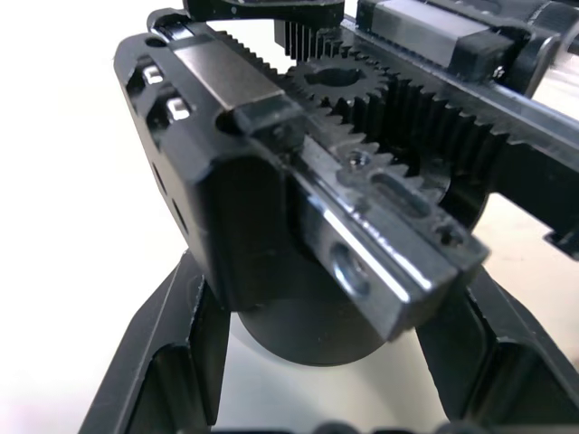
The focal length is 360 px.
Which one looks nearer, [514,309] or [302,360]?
[514,309]

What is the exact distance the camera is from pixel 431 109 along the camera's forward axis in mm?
64

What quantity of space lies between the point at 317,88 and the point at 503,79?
37mm

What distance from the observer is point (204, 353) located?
0.219 feet

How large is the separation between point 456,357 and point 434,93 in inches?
1.98

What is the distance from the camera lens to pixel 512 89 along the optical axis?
6.8 centimetres

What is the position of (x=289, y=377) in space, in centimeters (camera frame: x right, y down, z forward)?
(0.0, 4.4, 9.5)

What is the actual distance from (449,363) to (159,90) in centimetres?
7.5

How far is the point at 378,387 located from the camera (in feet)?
0.306

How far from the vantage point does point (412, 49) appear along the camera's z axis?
0.237 feet

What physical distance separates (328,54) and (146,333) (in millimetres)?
66

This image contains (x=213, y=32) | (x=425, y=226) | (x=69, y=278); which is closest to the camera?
(x=425, y=226)

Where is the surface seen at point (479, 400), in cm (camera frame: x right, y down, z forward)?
(3.5, 3.5, 6.6)

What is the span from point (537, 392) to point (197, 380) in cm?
5.8

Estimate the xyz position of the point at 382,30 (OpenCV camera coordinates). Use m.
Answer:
(0.019, -0.039, 0.076)

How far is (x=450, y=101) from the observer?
0.062 m

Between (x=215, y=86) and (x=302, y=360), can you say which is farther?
(x=302, y=360)

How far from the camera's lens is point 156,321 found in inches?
2.49

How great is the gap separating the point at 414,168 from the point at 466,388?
4.3cm

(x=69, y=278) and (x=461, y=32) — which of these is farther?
(x=69, y=278)

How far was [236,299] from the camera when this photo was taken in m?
0.063

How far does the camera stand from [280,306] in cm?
8.0

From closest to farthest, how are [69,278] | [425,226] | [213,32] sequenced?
[425,226], [213,32], [69,278]
